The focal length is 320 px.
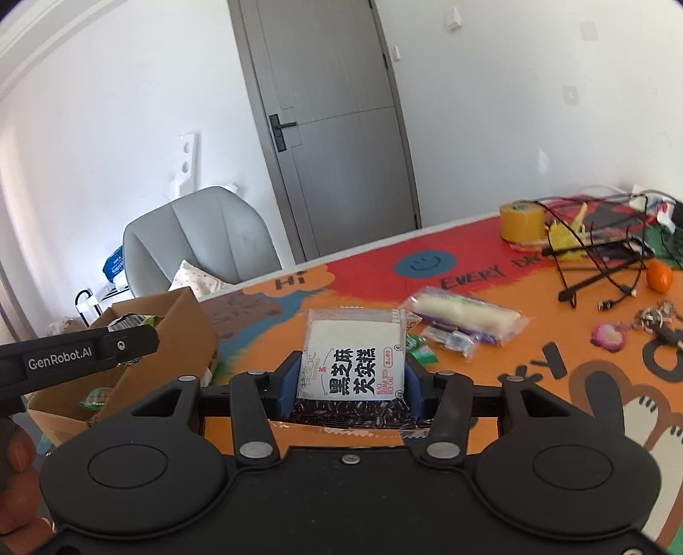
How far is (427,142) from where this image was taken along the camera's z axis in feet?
5.29

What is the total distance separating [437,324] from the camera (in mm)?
320

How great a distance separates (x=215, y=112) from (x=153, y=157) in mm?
484

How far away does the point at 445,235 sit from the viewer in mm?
563

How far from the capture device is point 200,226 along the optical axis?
92.5 centimetres

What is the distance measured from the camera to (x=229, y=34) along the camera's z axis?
1.38m

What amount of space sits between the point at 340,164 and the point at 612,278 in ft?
5.78

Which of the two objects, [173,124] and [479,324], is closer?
[479,324]

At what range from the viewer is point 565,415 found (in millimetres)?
64

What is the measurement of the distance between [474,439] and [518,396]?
0.17 metres

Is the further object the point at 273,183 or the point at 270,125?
the point at 273,183

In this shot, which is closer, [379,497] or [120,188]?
[379,497]

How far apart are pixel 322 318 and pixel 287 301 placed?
33.9 centimetres

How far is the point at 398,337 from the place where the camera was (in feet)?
0.43

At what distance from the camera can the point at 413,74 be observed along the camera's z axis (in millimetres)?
1433

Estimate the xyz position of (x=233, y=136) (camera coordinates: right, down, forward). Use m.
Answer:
(-0.695, -0.862, 1.665)

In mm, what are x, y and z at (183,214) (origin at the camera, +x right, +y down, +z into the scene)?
(-537, -214, 908)

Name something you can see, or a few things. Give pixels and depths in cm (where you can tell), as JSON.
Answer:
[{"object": "clear-wrapped roll", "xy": [465, 317]}, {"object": "box", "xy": [187, 324], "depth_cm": 30.3}, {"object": "bowed door", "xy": [337, 123], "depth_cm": 176.4}, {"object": "black sesame rice cake pack", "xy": [354, 354], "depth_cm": 12.8}]
